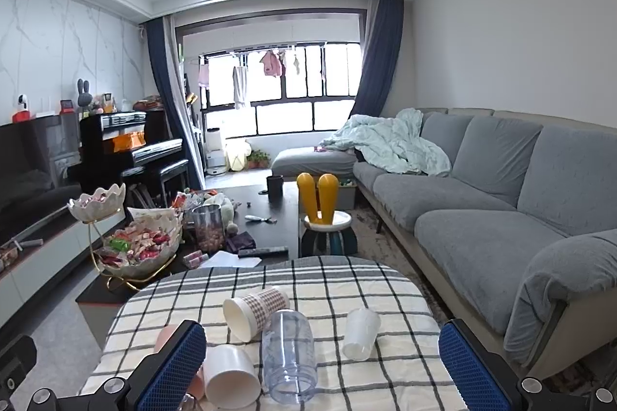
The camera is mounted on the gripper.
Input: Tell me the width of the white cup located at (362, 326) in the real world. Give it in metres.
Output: 0.044 m
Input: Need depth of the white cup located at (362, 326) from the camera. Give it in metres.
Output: 0.401 m
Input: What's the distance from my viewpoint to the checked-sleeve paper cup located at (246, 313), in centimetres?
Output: 41.3 cm
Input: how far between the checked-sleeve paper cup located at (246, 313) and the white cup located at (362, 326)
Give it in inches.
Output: 6.5 in
